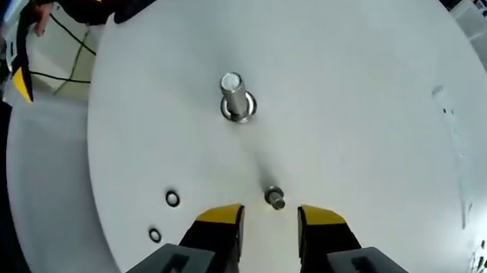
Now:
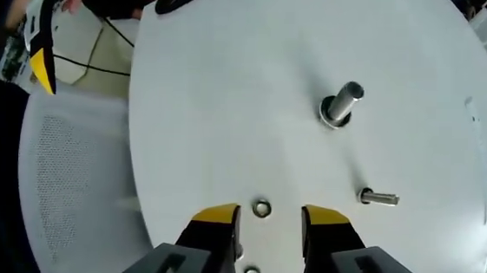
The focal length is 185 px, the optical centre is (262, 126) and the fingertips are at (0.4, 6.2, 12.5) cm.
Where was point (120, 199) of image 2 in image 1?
[81, 198]
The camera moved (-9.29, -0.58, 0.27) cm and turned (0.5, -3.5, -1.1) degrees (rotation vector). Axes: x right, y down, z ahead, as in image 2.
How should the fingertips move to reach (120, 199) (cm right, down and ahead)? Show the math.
Same point in image 1: (81, 198)
Lens distortion: too large to triangulate
Depth ≈ 17.9 cm
Right of the camera ≈ -19.2 cm
Down from the camera ≈ 9.9 cm
From the fingertips = (right, down, depth) - fingertips = (-19.2, 9.9, 17.9) - (0.4, 6.2, 12.5) = (-19.6, 3.7, 5.4) cm
Is that point where the fingertips would close? no
